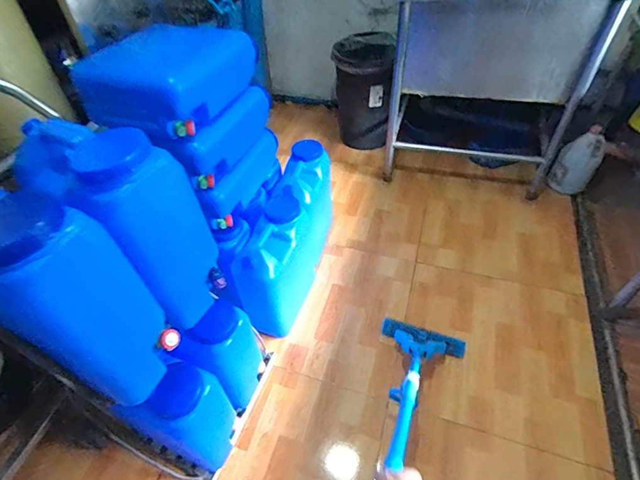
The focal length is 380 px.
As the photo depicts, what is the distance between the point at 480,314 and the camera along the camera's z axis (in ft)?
5.154

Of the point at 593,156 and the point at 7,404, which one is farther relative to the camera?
the point at 593,156

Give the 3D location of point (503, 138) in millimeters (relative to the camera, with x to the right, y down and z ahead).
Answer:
(1131, -637, 2504)

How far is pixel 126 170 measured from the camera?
56.1cm

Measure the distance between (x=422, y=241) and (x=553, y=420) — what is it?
88.1 cm

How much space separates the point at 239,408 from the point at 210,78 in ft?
3.481

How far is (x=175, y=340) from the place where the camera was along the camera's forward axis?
2.529ft

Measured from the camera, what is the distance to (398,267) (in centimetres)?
178.3

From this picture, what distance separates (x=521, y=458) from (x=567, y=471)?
0.399 ft

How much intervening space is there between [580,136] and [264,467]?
200.1 centimetres

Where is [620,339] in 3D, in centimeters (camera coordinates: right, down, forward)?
(113.2, 37.7, 156.0)

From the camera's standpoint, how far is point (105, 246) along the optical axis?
24.37 inches

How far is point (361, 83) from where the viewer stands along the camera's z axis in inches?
87.04

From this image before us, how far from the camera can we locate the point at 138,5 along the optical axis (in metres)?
1.280

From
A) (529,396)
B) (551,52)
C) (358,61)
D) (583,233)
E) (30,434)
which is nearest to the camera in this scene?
(30,434)

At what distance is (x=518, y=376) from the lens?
1406 millimetres

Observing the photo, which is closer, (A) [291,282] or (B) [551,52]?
(A) [291,282]

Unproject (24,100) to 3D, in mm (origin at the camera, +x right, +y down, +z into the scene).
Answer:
(-673, -318, 816)

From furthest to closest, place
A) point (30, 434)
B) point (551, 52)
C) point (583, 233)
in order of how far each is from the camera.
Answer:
1. point (583, 233)
2. point (551, 52)
3. point (30, 434)

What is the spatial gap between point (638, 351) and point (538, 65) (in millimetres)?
1169

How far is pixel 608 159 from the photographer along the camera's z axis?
2.247 metres

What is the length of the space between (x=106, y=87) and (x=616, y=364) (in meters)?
1.892

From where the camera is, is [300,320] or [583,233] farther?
[583,233]
